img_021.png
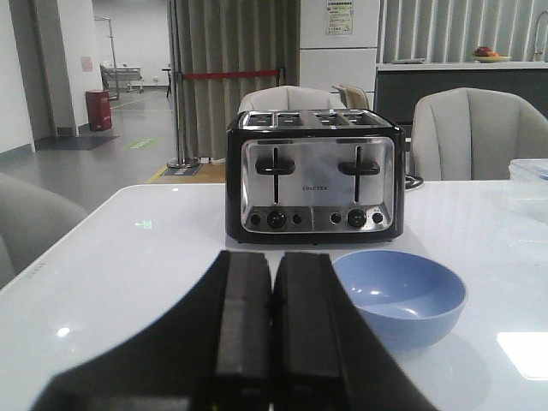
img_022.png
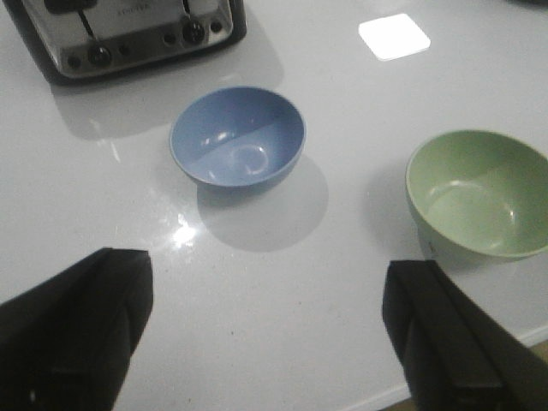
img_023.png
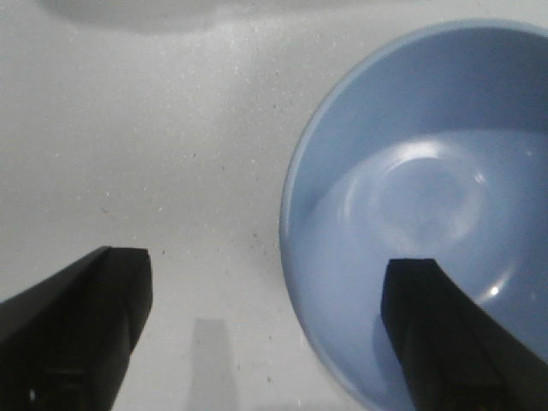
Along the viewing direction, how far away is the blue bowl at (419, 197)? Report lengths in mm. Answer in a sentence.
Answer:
In this image, the depth of the blue bowl at (419, 197) is roughly 196 millimetres.
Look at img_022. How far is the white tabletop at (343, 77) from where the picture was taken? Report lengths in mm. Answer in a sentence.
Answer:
The distance from the camera to the white tabletop at (343, 77) comes out to 530 millimetres.
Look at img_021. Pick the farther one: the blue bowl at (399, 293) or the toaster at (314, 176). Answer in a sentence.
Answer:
Of the blue bowl at (399, 293) and the toaster at (314, 176), the one farther from the camera is the toaster.
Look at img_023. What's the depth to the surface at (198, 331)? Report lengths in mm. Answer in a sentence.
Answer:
The surface at (198, 331) sits 195 millimetres from the camera.
